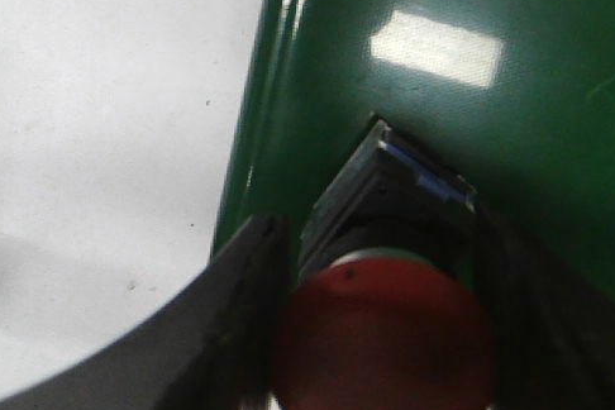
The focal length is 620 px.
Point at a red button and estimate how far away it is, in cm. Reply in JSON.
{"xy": [385, 344], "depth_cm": 10.2}
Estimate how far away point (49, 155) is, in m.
0.238
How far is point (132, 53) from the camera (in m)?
0.234
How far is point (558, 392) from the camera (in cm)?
8.1
